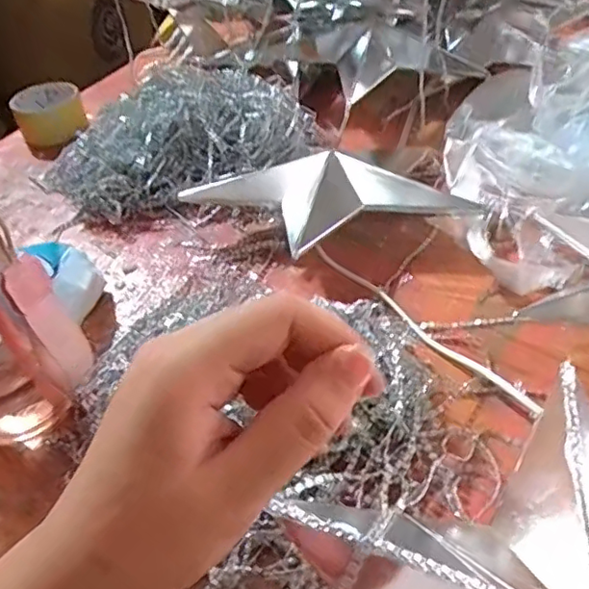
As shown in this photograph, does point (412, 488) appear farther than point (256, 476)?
Yes

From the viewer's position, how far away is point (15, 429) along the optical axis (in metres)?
0.429

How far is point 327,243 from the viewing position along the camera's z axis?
1.686 ft

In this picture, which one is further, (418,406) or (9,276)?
(418,406)

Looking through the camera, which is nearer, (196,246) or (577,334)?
(577,334)

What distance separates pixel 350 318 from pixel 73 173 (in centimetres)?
39.4

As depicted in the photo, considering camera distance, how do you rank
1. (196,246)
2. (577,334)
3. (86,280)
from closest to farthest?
(577,334) → (86,280) → (196,246)

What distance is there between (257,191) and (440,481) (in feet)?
1.127

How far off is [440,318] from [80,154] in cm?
42.7

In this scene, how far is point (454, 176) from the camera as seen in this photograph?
23.13 inches

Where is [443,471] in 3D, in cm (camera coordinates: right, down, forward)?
(8.7, 10.3, 35.4)

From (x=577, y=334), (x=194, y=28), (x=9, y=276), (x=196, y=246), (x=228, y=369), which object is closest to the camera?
(x=228, y=369)

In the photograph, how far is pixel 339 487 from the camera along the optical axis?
1.109 feet

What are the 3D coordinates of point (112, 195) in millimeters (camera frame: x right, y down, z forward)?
(-187, -101, 620)

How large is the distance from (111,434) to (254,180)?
42.9 cm

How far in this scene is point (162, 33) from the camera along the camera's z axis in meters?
0.988

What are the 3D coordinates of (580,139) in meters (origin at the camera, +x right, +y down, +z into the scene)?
(0.260, -0.141, 0.550)

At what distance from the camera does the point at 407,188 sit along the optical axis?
1.819 feet

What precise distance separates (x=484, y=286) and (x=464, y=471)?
174 millimetres

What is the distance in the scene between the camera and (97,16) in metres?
2.332

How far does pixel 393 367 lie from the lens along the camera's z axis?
0.386 meters

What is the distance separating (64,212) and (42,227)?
4.0 cm

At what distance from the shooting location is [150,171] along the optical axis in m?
0.629
